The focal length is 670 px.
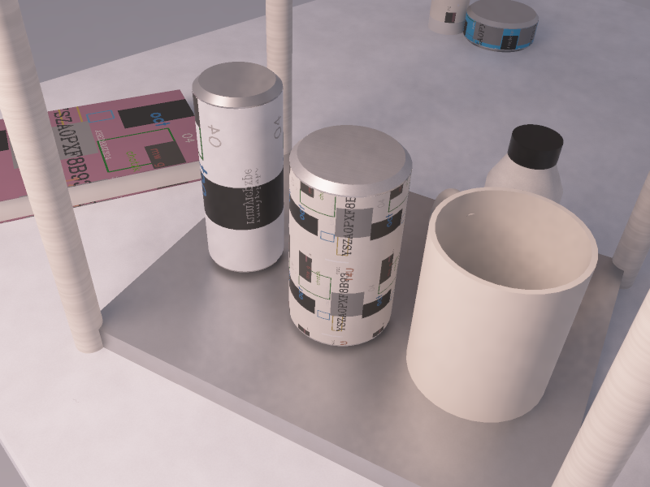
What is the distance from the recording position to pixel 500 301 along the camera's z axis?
313 mm

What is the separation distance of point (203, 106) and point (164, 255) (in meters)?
0.133

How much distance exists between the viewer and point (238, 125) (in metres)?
0.378

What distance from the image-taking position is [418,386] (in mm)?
387

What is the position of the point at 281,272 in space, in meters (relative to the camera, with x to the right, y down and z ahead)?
(-0.030, 0.020, 0.460)

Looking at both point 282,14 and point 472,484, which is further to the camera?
point 282,14

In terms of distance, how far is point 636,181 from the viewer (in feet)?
1.937

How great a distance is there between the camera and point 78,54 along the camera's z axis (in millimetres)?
2209

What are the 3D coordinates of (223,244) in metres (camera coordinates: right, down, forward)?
(-0.068, 0.001, 0.440)

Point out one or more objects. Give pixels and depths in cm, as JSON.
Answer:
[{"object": "mug", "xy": [487, 325], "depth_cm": 32.4}, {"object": "can", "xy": [241, 163], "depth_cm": 39.5}]

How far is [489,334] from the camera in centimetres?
32.8

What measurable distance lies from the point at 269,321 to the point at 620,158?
0.387 meters

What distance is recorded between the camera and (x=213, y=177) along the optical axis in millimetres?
407

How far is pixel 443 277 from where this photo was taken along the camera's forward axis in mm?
329

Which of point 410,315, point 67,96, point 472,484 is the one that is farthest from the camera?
point 67,96

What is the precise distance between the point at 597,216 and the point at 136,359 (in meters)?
0.380

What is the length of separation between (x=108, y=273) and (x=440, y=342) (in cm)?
25.3

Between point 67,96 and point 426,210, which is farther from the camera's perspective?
point 67,96
